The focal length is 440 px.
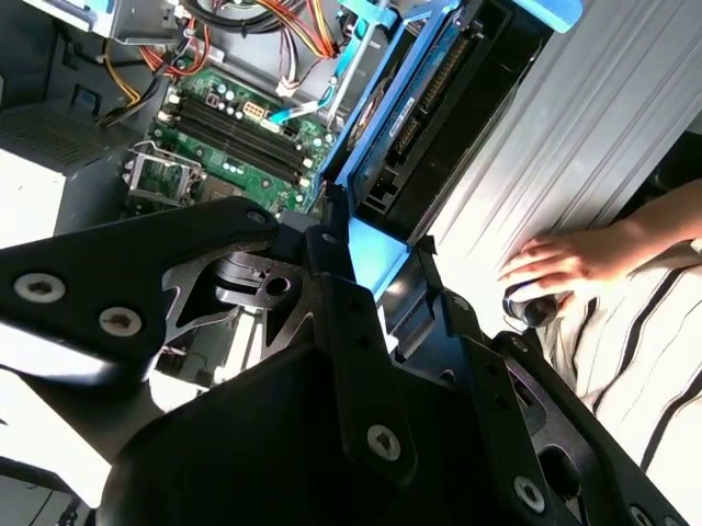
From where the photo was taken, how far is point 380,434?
0.067 meters

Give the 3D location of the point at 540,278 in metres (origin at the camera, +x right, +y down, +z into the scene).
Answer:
(0.220, 0.021, 0.498)

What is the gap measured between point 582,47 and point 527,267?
236 millimetres

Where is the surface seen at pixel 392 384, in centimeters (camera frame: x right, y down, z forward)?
(0.8, 2.2, 7.6)

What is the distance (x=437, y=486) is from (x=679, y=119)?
0.559 m

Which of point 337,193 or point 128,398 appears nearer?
point 128,398

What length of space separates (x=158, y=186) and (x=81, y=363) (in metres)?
0.439

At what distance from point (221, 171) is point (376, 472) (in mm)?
440

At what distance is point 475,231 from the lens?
517 mm

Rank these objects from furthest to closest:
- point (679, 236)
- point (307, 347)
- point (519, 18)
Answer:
point (679, 236) > point (519, 18) > point (307, 347)

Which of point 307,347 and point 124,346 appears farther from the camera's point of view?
point 307,347

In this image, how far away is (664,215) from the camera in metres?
0.512

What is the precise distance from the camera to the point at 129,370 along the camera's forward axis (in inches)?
2.52

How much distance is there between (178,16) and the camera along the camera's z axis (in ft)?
1.178

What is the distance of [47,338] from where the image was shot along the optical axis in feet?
0.198

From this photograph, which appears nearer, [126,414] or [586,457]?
[126,414]

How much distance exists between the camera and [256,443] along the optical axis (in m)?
0.063

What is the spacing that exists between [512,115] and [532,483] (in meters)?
0.453

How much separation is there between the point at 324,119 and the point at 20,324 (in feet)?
1.358

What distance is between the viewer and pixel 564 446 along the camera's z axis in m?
0.097

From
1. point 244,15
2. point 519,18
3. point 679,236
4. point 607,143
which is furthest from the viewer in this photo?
point 679,236

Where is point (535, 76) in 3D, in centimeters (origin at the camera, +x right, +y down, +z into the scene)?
(19.1, -18.9, 44.1)

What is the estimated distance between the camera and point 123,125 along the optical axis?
445 mm
